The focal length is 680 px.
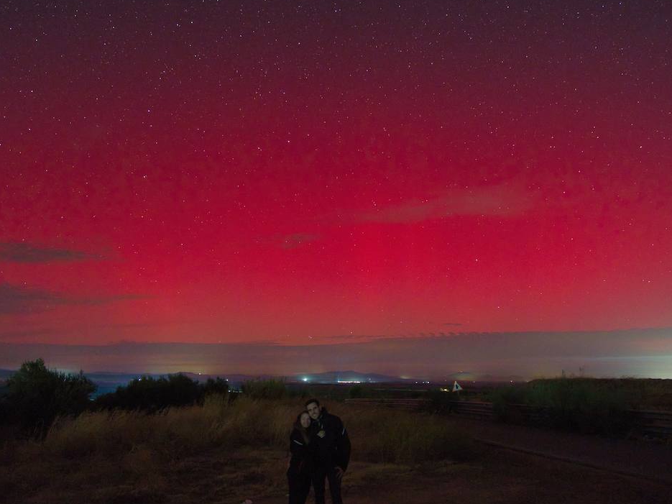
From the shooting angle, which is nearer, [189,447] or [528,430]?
[189,447]

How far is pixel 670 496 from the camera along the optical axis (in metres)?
10.8

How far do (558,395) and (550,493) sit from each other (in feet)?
53.7

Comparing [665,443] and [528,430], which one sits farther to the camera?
[528,430]

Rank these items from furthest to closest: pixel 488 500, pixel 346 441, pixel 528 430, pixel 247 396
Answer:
pixel 247 396, pixel 528 430, pixel 488 500, pixel 346 441

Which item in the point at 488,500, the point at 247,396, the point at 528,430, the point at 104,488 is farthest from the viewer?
the point at 247,396

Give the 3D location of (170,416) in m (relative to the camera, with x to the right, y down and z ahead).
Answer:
(-5.28, 5.28, 21.49)

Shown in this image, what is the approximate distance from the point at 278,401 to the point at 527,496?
1943cm

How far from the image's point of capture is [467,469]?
14533 millimetres

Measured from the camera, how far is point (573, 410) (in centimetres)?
2432

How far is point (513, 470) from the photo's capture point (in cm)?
1436

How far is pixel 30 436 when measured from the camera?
841 inches

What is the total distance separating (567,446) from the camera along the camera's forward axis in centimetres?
1857

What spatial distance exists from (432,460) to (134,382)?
65.6ft

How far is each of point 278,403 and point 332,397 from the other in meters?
19.9

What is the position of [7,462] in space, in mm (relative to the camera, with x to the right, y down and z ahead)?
(-8136, 5235, 16586)

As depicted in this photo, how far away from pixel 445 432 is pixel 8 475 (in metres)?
10.3

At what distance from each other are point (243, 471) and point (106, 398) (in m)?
16.4

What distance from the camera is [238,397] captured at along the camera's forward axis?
92.6ft

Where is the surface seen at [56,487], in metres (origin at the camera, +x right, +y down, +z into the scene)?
(-5.72, 4.82, 13.68)

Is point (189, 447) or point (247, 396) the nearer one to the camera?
point (189, 447)

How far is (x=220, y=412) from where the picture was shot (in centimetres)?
2242

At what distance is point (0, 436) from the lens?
22.3 m
